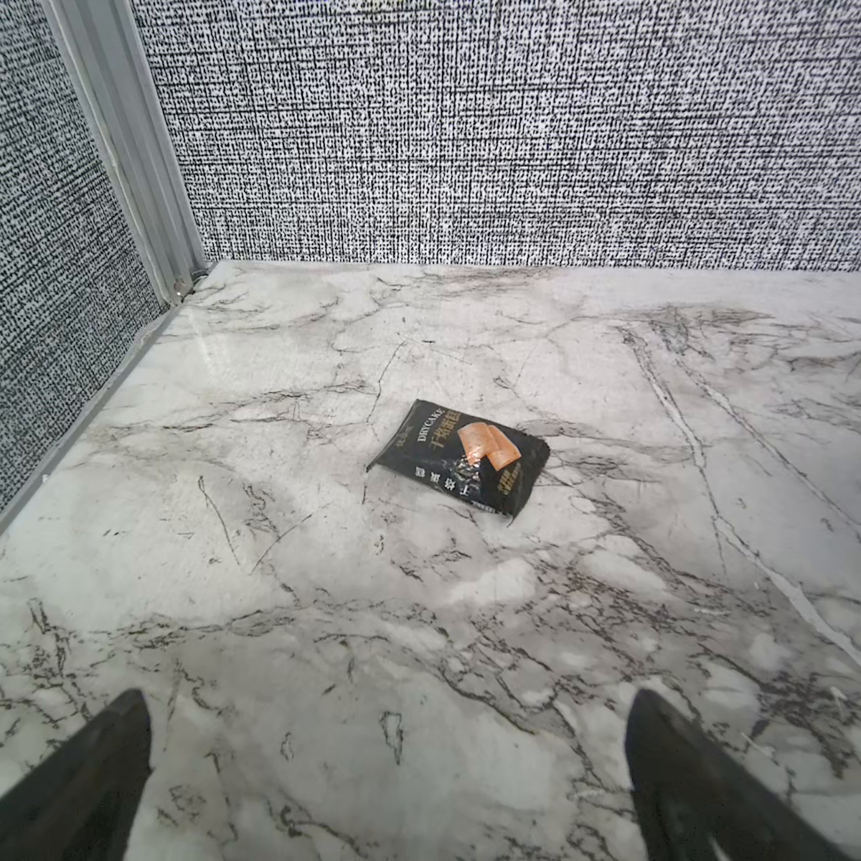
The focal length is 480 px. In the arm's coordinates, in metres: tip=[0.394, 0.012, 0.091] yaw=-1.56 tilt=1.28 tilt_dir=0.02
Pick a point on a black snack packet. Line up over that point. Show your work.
Black snack packet: pixel (458, 460)
Where the gripper would land: (389, 814)
Gap right in the picture ≈ 0.035 m
Gap up in the picture ≈ 0.124 m
Picture right, in the arm's axes = (cos(yaw), sin(yaw)) = (cos(-1.56), sin(-1.56)) = (0.011, -1.000)
Picture up, in the arm's axes = (-sin(yaw), cos(yaw)) = (1.000, 0.011)
Move = gap right × picture right + gap up × picture up = 0.035 × (0.011, -1.000) + 0.124 × (1.000, 0.011) = (0.124, -0.034) m
New position = tip + move = (0.394, 0.012) + (0.124, -0.034) = (0.518, -0.022) m
Distance to move = √(0.124² + (-0.034)²) = 0.129 m
Lined up to begin with (within 0.02 m)? 0.129 ≥ 0.02, so no
